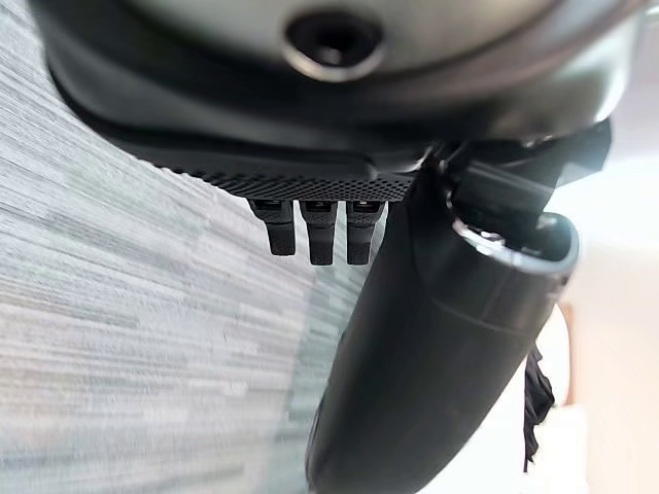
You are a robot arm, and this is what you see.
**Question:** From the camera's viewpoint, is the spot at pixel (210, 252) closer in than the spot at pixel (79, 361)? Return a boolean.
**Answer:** False

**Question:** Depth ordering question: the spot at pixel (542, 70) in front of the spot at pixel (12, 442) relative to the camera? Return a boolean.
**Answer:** True

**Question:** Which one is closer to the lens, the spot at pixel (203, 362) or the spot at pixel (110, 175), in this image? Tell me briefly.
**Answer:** The spot at pixel (110, 175), it seems.

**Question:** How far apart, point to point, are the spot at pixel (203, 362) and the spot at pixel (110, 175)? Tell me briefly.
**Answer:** roughly 46.2 cm

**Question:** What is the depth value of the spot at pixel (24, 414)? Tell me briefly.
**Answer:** Maybe 50.7 cm.

